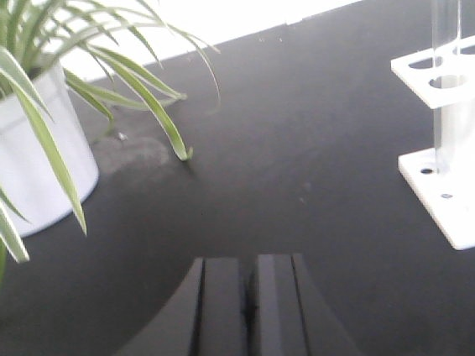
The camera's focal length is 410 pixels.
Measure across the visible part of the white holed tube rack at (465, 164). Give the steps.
Actual size ≈ 12.2 cm
Endpoints: (457, 52), (472, 246)
Size in pixels = sqrt((472 - 457)^2 + (246 - 52)^2) = 195 px
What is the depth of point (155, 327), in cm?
8.6
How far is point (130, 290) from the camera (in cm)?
31.5
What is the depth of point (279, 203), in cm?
35.2
